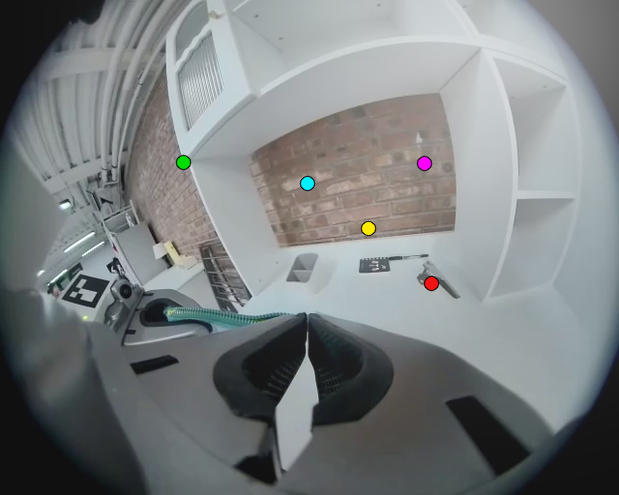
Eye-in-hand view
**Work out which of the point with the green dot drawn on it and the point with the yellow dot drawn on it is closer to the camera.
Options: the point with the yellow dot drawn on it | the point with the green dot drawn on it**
the point with the yellow dot drawn on it

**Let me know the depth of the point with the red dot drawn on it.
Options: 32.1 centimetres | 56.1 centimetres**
32.1 centimetres

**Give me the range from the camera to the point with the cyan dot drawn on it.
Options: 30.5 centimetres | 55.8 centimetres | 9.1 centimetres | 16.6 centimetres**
55.8 centimetres

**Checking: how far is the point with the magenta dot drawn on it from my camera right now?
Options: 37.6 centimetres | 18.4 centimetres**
37.6 centimetres

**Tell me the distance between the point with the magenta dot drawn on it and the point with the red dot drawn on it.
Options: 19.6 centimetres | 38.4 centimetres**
38.4 centimetres

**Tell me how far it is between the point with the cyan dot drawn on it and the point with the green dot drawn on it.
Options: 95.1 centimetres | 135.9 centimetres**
95.1 centimetres

